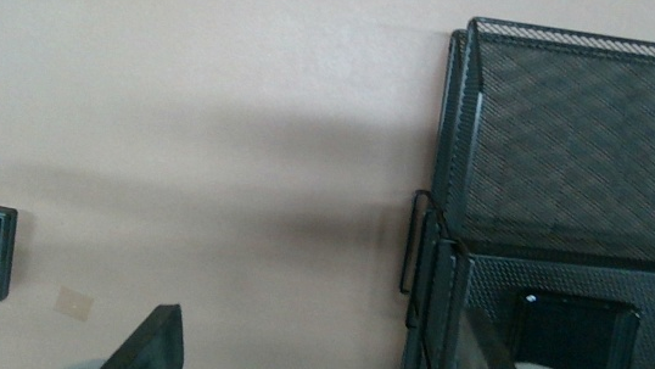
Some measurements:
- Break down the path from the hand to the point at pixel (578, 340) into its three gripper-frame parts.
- 14.0 cm right, 6.4 cm down, 9.8 cm forward
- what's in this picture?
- there's a black mesh organizer on the right in front of a pale, plain surface, with a small tan patch at the lower left and dark objects along the left and bottom edges.
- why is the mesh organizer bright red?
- it isn't red, the mesh organizer is black.
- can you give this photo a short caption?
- black mesh organizer against a plain pale surface.
